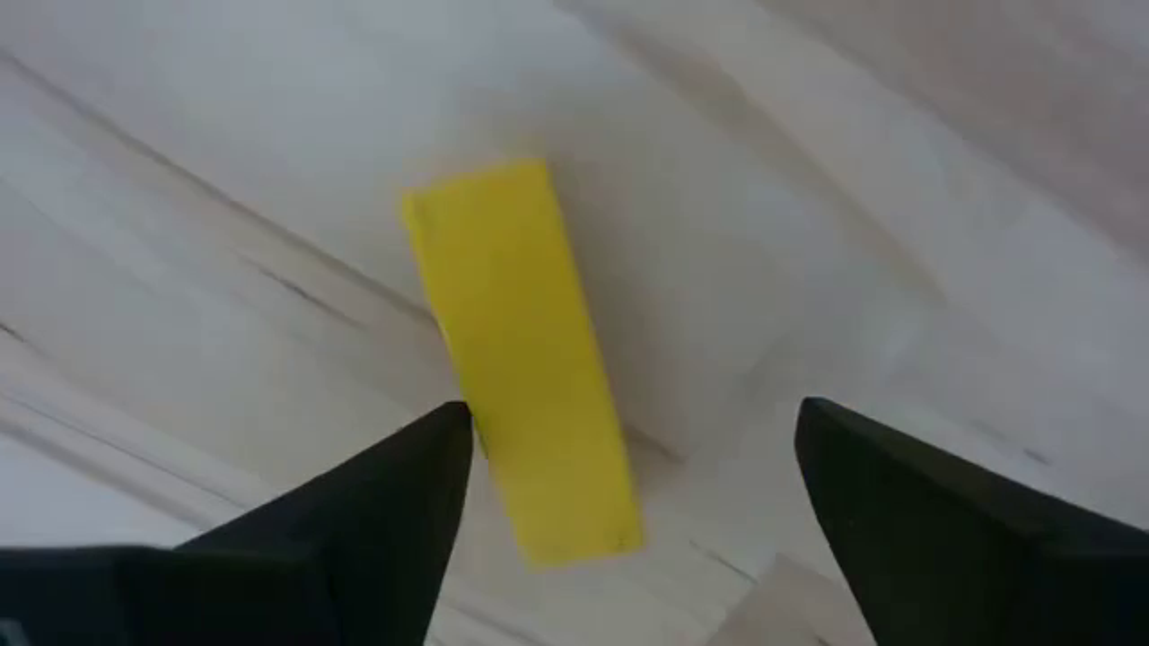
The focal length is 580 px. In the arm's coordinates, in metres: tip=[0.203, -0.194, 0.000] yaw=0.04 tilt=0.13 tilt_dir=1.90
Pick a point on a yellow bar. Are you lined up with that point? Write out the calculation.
Yellow bar: at (519, 359)
Spot straight below the gripper: (635, 401)
Error right in the picture ≈ -0.022 m
Error up in the picture ≈ 0.014 m
Picture right, in the arm's axes = (cos(yaw), sin(yaw)) = (cos(0.04), sin(0.04)) = (0.999, 0.040)
Picture up, in the arm's axes = (-sin(yaw), cos(yaw)) = (-0.040, 0.999)
Move = error right × picture right + error up × picture up = -0.022 × (0.999, 0.040) + 0.014 × (-0.040, 0.999) = (-0.023, 0.013) m
New position = tip + move = (0.203, -0.194) + (-0.023, 0.013) = (0.180, -0.181) m
Distance to move = √((-0.023)² + 0.013²) = 0.026 m
Lined up (within 0.02 m)? 0.026 ≥ 0.02, so no
